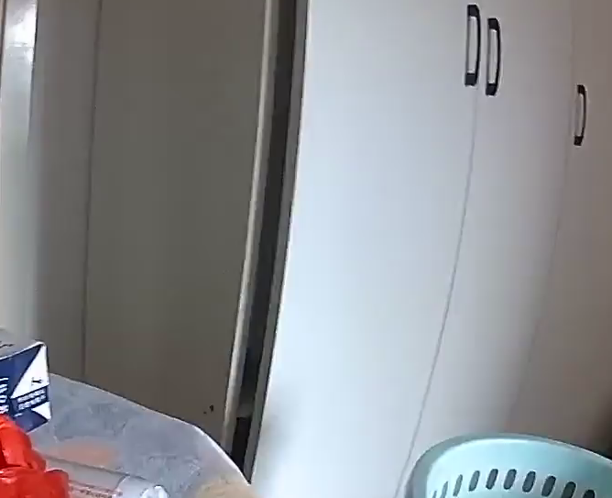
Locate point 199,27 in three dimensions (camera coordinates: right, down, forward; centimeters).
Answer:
(-12.2, -29.7, 70.6)

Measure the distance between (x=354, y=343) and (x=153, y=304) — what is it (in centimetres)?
31.5

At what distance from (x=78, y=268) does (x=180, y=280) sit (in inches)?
15.90

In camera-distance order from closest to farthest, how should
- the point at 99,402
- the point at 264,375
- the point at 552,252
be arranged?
the point at 99,402
the point at 264,375
the point at 552,252

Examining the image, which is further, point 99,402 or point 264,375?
point 264,375

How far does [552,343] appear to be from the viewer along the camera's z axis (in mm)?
1192

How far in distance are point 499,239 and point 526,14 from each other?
15.70 inches

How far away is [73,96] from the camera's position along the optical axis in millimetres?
987

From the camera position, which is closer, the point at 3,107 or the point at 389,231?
the point at 389,231

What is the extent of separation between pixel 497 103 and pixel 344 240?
0.40 metres

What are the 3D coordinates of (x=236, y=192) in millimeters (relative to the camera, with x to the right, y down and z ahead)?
(-77, -65, 641)

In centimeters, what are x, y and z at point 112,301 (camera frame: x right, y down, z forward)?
(-34.5, 9.0, 96.4)

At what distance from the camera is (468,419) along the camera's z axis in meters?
1.01

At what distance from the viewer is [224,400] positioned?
2.163 ft

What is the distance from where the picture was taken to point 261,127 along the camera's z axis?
60.6 cm

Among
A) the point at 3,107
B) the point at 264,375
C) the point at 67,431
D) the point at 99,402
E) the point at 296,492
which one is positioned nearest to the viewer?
the point at 67,431

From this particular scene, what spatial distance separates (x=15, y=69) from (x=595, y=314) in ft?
4.67

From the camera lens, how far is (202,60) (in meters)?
0.70

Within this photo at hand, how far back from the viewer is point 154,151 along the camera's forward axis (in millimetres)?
823

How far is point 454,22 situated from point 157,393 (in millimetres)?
710

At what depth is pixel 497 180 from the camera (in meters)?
0.89

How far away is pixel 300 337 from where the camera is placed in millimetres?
646

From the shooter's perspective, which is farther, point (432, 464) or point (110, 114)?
point (110, 114)
